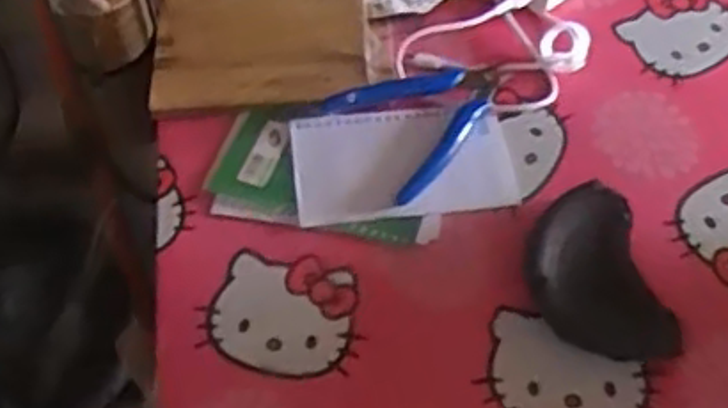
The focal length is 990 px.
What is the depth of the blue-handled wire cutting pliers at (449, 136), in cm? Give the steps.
Edges: (314, 109), (520, 66)
True span across the line of sight ≈ 13.3 cm
Span in pixels = sqrt((520 - 314)^2 + (109 - 66)^2) = 210 px
Distance = focal length * true span / span in pixels = 990 * 13.3 / 210 = 62.7 cm
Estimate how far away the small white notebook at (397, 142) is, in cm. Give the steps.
Edges: (294, 175), (510, 152)
True span across the line of sight ≈ 13.4 cm
Span in pixels = sqrt((510 - 294)^2 + (175 - 152)^2) = 217 px
Distance = focal length * true span / span in pixels = 990 * 13.4 / 217 = 61.1 cm
